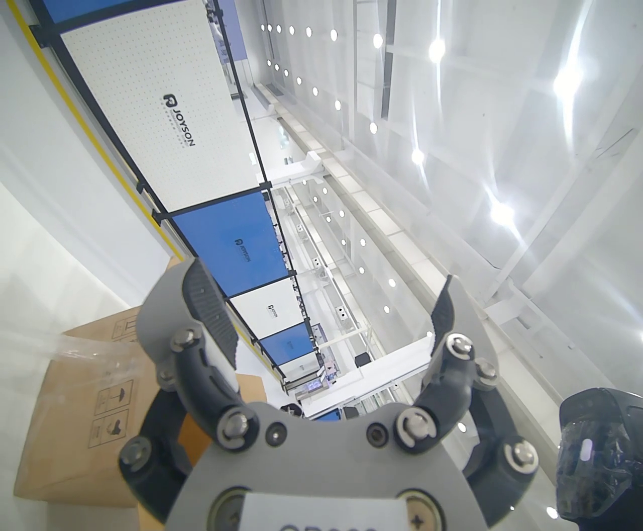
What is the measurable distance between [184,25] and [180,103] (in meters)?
0.505

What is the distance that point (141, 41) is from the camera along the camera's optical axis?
149.1 centimetres

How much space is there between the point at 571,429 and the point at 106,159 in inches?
109.27

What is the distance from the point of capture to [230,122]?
2015 millimetres

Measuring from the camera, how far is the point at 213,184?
7.575 feet

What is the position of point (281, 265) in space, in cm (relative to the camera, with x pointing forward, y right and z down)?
(339.1, -65.2, 0.3)

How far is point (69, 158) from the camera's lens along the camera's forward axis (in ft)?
4.443

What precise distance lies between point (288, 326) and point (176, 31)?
402.9cm

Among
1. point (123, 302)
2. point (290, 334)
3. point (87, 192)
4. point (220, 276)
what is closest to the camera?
point (123, 302)

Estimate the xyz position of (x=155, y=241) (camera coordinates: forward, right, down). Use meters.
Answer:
(2.150, -1.583, -0.219)

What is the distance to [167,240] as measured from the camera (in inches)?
93.00

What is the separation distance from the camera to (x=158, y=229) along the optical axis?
228.1 centimetres

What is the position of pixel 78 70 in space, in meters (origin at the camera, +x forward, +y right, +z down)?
(1.456, -1.718, -1.336)

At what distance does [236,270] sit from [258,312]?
3.290 feet

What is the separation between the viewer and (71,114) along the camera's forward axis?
1450mm

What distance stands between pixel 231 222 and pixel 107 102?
1.363 m

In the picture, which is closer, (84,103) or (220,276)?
(84,103)

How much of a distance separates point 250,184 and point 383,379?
4.488 m

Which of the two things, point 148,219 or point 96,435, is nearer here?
point 96,435

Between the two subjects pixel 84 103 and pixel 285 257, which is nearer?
pixel 84 103

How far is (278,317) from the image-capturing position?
4161mm

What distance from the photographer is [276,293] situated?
12.274 ft

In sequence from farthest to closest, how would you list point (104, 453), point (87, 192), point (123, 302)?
point (87, 192), point (123, 302), point (104, 453)
